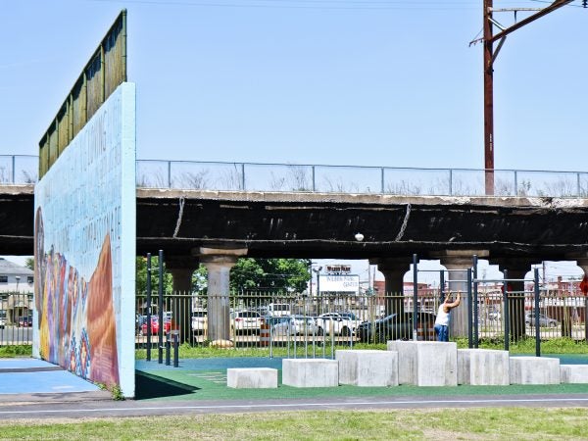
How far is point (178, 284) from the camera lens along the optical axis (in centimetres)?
4956

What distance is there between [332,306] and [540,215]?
28.7 ft

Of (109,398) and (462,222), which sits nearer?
(109,398)

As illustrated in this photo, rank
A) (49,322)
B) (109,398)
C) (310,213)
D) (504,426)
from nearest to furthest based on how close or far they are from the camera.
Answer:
1. (504,426)
2. (109,398)
3. (49,322)
4. (310,213)

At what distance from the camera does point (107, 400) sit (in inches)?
732

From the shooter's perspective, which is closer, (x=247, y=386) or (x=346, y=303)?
(x=247, y=386)

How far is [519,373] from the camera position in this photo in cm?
2271

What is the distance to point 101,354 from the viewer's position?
21253 mm

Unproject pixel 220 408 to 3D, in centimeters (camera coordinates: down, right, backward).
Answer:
(296, -117, -1747)

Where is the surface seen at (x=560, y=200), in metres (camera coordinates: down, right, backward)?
(-0.77, 10.18, -42.33)

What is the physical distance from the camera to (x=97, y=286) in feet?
71.4

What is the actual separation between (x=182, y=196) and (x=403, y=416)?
927 inches

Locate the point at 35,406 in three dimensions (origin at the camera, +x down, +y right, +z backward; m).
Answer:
(3.00, -4.18, -17.93)

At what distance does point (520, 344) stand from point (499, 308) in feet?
33.1

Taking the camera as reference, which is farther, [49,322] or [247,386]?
[49,322]

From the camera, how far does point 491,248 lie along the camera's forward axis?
43.6 m

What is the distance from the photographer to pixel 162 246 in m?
41.8

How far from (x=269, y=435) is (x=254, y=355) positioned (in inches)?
900

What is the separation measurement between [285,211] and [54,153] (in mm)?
12034

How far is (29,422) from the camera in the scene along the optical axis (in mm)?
15370

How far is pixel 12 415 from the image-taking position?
16.5 m

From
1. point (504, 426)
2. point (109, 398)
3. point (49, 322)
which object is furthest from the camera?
point (49, 322)

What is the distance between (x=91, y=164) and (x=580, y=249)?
27312mm
